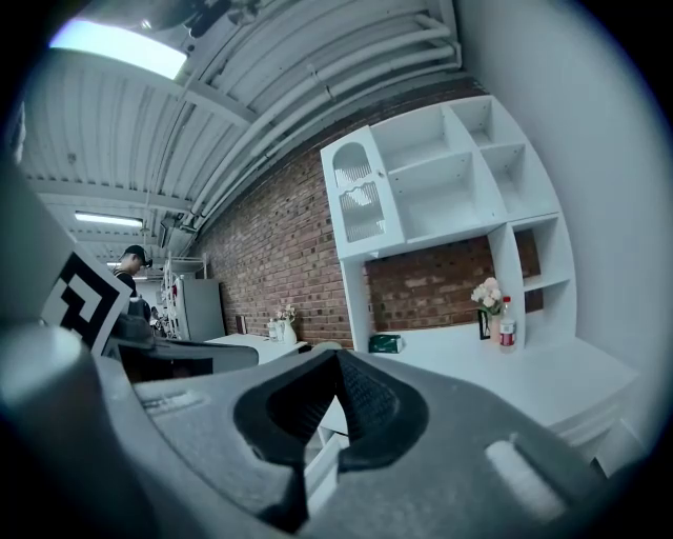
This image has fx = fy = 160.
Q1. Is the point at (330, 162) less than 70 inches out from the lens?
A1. Yes.

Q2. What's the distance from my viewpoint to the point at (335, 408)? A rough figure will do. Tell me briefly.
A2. Its depth is about 16 inches.

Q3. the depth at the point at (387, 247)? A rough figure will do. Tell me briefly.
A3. The depth is 25 inches.

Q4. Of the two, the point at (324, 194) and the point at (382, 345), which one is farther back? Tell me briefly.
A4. It's the point at (324, 194).

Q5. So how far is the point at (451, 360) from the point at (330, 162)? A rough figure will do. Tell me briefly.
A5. It's about 44 inches.

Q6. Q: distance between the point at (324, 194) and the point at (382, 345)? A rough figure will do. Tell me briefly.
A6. Roughly 44 inches.

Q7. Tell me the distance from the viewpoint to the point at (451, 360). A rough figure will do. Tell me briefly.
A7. 20 inches.

